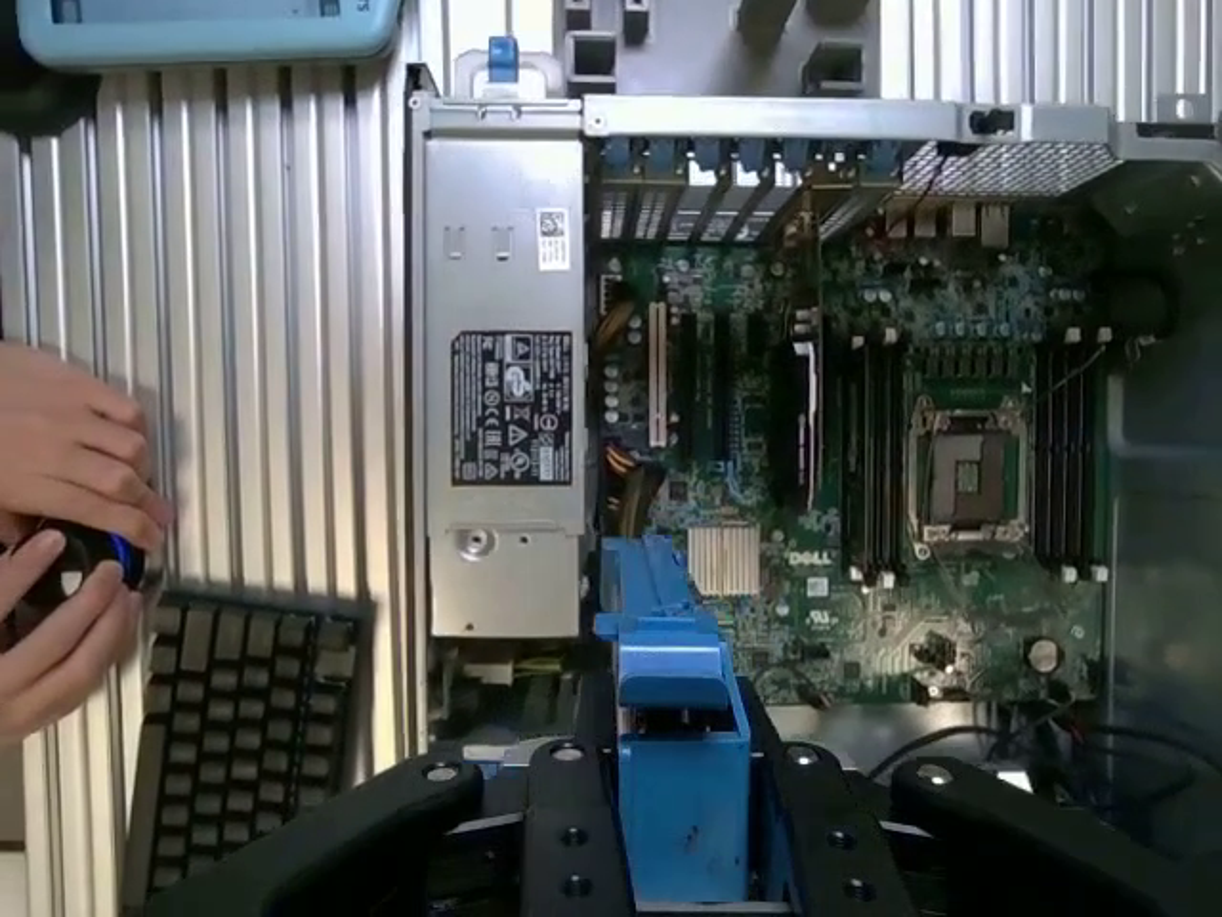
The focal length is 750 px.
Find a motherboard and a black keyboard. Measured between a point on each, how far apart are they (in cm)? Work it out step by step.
Motherboard: pixel (854, 421), depth ≈ 45.4 cm
Black keyboard: pixel (249, 696), depth ≈ 45.1 cm
Gap across the image ≈ 40.2 cm
Depth gap = 45.4 − 45.1 = 0.3 cm
Distance = √(gap across the image² + depth gap²) = √(40.2² + 0.3²) = 40.2 cm
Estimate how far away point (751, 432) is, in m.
0.467
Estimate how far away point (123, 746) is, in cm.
48.4
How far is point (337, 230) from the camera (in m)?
0.477
